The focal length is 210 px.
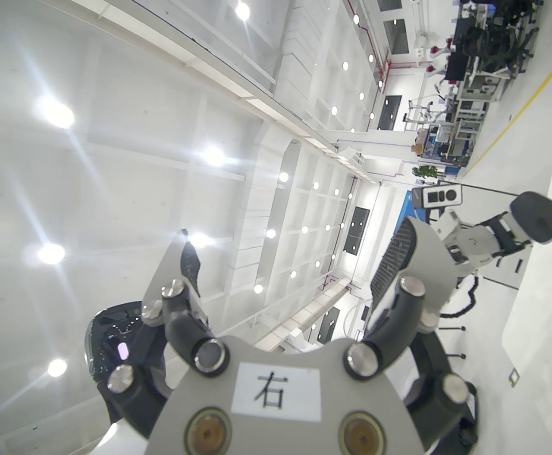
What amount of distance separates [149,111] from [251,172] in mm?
2053

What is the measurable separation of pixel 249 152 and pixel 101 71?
8.501 ft

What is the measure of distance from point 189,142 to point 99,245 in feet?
6.604

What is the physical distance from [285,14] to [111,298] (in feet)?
20.874

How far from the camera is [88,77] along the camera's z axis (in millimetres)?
2105

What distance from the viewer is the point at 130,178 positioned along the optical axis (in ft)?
9.024

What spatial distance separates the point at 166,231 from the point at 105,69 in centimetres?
236.3

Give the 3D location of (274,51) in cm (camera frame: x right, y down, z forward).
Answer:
(-14.8, -352.0, 434.2)

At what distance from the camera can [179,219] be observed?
350.7 cm

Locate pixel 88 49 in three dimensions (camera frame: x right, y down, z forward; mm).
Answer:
(-2227, -1885, 2060)

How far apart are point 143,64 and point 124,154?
1206 mm

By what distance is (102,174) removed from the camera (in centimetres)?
244.0

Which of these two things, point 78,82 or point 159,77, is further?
point 159,77

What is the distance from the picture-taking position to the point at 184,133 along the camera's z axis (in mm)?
3239

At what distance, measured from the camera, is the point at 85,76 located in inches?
82.26

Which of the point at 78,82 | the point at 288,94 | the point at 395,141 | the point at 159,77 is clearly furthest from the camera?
the point at 395,141

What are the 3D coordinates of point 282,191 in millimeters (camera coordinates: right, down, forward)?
(41, -628, 5449)

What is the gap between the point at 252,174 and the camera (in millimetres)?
4307

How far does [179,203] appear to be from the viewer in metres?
3.459

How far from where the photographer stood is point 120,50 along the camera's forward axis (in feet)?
7.396

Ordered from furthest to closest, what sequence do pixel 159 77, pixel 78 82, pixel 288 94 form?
1. pixel 288 94
2. pixel 159 77
3. pixel 78 82

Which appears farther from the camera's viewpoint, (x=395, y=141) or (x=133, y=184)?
(x=395, y=141)

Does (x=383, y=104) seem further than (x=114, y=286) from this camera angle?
Yes
